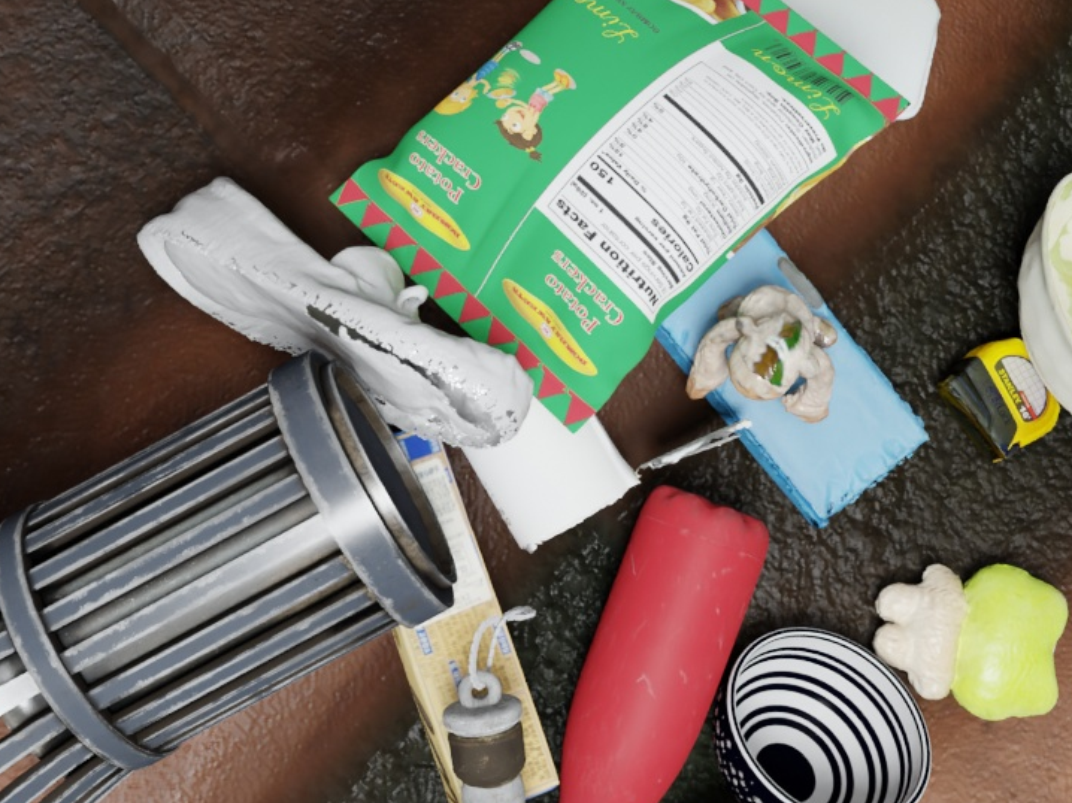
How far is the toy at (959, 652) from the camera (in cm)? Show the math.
Opposite edges: (874, 636), (1062, 636)
True size ≈ 11.1 cm
Apparent size = 1062 - 874 = 188 px
Focal length ≈ 1370 px
Distance from the camera = focal length · true size / apparent size = 1370 · 11.1 / 188 = 80.9 cm
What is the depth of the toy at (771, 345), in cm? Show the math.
Opposite edges: (696, 347), (834, 376)
True size ≈ 7.6 cm
Apparent size = √((834 - 696)² + (376 - 347)²) = 141 px
Distance from the camera = focal length · true size / apparent size = 1370 · 7.6 / 141 = 73.8 cm
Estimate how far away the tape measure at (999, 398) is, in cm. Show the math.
Opposite edges: (972, 349), (1027, 445)
True size ≈ 6.8 cm
Apparent size = √((1027 - 972)² + (445 - 349)²) = 111 px
Distance from the camera = focal length · true size / apparent size = 1370 · 6.8 / 111 = 83.9 cm
